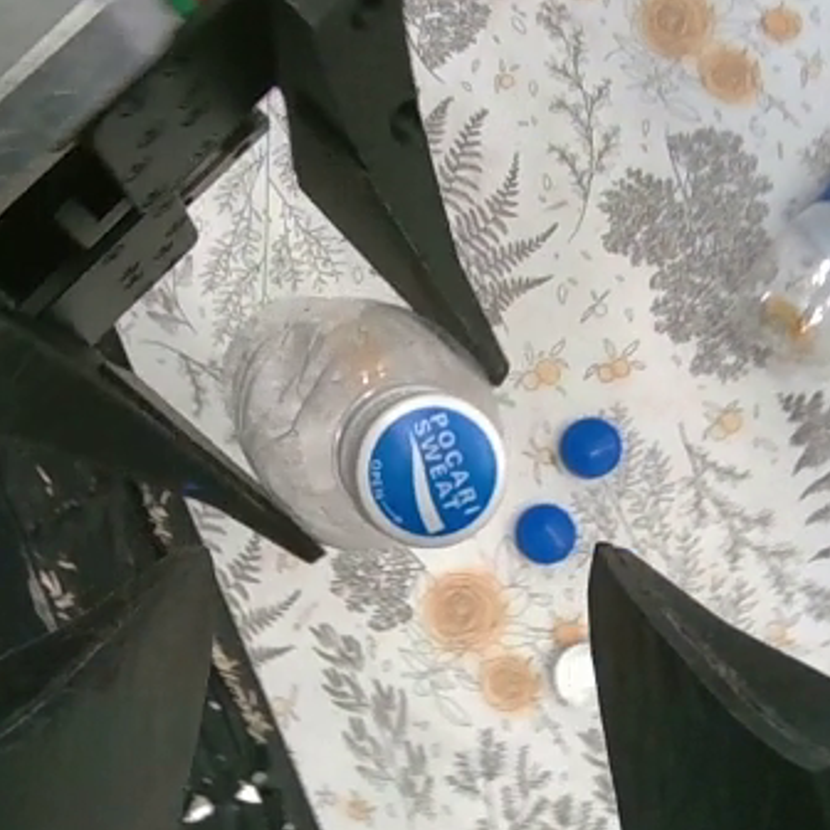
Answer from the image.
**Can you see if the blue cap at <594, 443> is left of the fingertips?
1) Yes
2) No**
2

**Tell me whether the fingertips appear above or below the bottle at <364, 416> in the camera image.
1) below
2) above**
1

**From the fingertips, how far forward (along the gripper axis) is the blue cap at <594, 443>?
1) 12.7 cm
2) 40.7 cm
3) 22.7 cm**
3

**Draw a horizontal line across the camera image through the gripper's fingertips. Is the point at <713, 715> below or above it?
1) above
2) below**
2

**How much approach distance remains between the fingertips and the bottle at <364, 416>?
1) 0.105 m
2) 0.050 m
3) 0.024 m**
2

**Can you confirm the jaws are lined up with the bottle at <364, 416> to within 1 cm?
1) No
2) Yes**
1

